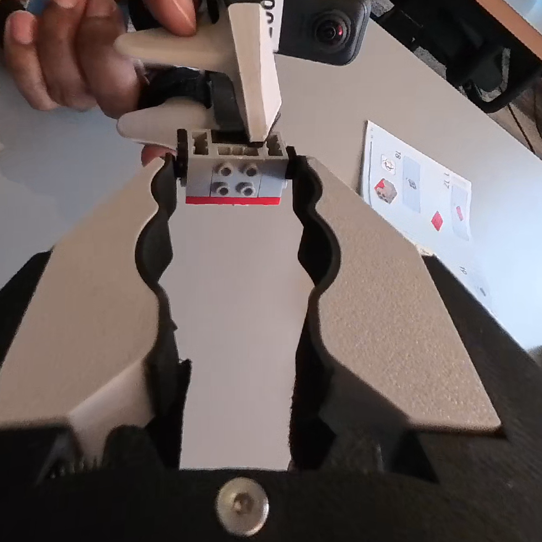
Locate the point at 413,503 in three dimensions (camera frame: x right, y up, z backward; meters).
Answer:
(0.016, -0.026, -0.057)

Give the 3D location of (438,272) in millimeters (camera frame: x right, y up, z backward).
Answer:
(34, 1, -94)

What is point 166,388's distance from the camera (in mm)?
78

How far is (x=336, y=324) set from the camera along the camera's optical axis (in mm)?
82

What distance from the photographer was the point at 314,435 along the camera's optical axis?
26.7 cm

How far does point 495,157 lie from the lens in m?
0.487

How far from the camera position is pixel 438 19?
3.350 ft

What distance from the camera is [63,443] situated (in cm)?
6.4

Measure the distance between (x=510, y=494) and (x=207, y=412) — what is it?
19.6 centimetres

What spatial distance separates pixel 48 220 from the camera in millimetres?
224

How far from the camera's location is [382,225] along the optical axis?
105 mm

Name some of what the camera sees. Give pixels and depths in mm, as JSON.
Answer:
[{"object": "white instruction sheet", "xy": [416, 190], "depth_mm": 393}]
